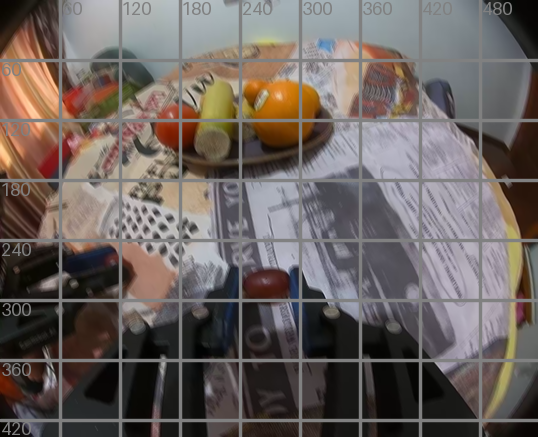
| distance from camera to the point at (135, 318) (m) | 0.12 |
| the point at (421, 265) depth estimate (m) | 0.11 |
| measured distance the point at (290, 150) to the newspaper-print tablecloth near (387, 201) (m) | 0.09 |
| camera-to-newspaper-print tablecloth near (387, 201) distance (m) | 0.15 |
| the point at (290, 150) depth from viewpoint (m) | 0.17 |
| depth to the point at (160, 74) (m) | 1.10 |
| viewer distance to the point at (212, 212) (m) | 0.17 |
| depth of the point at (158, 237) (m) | 0.16 |
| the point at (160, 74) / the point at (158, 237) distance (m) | 1.59 |
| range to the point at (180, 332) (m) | 0.07 |
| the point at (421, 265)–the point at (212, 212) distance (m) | 0.16 |
